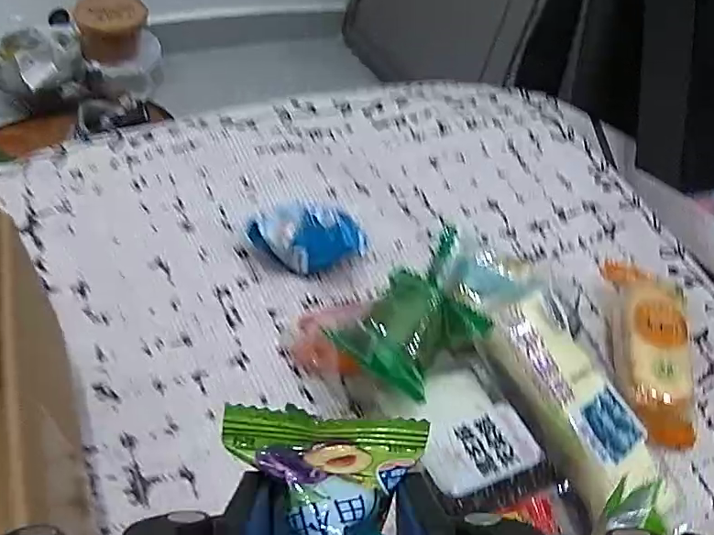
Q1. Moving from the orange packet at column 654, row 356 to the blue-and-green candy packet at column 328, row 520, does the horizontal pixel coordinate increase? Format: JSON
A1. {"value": "no"}

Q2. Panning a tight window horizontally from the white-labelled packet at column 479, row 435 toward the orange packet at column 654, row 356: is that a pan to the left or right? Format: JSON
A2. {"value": "right"}

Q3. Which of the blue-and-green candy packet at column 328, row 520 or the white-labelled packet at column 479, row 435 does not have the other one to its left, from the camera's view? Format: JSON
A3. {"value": "the blue-and-green candy packet"}

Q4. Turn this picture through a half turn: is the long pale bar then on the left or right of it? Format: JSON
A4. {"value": "left"}

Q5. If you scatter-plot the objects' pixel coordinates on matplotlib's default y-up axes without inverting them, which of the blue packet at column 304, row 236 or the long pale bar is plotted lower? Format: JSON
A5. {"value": "the blue packet"}

